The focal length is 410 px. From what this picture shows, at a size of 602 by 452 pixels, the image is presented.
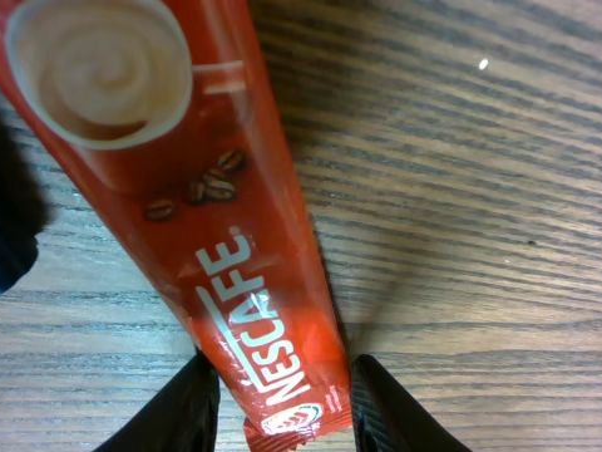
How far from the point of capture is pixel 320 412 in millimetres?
93

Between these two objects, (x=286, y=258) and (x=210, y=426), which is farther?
(x=210, y=426)

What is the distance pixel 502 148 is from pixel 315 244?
3.5 centimetres

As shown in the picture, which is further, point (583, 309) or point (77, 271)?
point (583, 309)

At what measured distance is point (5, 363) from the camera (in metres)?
0.089

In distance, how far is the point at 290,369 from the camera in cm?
8.0

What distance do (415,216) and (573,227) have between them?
0.033 meters

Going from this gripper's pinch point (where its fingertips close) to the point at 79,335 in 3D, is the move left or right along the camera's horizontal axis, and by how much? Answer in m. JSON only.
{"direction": "left", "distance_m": 0.045}

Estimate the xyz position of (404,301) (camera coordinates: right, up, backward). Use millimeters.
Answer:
(22, -17, -89)

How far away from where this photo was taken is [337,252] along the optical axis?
7.8cm

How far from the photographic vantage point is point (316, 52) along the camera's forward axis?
5.4 centimetres

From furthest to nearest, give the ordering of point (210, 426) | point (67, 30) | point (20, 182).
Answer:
point (210, 426), point (20, 182), point (67, 30)

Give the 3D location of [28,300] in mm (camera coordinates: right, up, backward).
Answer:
(-54, -15, -78)

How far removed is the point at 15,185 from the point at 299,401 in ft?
0.222

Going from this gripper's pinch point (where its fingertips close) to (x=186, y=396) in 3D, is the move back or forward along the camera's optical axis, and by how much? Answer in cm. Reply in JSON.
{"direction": "back", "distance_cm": 2.5}

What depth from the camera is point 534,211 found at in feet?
0.250

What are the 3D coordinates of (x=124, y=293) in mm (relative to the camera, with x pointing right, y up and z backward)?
(-35, -13, -79)

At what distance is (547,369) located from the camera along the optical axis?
0.115m

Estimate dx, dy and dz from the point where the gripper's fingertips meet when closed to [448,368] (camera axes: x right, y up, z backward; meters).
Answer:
(0.042, -0.004, -0.014)

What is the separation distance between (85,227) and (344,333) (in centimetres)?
5.9

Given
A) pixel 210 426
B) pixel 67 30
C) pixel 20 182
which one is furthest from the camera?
pixel 210 426

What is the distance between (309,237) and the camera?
6.6 centimetres

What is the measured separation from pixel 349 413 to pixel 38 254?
0.252 ft

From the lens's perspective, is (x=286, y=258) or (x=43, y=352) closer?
(x=286, y=258)

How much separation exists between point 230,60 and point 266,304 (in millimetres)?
39

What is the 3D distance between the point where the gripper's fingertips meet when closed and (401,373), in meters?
0.033

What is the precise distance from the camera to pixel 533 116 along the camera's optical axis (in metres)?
0.063
